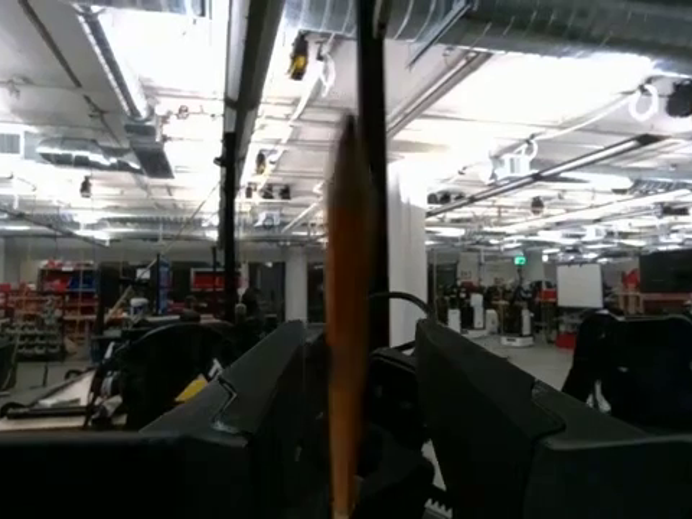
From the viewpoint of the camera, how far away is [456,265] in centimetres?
562.2

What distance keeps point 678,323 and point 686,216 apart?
574.2 centimetres

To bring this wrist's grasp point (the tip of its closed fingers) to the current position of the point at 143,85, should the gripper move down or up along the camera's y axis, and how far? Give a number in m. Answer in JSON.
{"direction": "up", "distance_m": 1.427}

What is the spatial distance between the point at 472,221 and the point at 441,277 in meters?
0.766

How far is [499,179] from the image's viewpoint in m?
5.397

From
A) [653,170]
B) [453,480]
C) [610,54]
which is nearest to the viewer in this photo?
[453,480]

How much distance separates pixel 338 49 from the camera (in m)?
3.249

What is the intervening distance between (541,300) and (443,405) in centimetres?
588.2

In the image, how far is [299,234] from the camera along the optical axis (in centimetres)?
536.5

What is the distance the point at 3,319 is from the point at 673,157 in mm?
7561

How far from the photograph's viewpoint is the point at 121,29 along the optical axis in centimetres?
293.0

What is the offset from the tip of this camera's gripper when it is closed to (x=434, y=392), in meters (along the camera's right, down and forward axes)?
(0.012, 0.006, -0.018)

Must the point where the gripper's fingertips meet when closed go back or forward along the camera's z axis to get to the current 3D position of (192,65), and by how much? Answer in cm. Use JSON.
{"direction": "forward", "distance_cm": 329.3}

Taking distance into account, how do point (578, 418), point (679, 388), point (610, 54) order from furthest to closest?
point (679, 388) → point (610, 54) → point (578, 418)

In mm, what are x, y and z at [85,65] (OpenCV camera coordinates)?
(-2127, -1586, 3709)

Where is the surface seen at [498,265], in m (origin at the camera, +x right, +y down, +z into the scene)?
(1.797, 0.078, 5.614)

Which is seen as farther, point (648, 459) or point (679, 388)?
point (679, 388)

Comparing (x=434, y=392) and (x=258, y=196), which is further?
(x=258, y=196)

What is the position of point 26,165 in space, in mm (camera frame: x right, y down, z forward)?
(-3596, -1064, 5070)

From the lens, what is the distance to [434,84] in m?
3.689

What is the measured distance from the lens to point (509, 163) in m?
5.268

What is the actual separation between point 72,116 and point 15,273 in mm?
2061

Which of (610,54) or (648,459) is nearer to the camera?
(648,459)

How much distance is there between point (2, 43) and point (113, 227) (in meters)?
2.338

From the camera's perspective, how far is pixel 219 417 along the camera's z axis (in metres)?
0.062

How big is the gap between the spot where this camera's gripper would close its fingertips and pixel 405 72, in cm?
381.2

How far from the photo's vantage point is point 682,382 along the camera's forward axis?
2833 mm
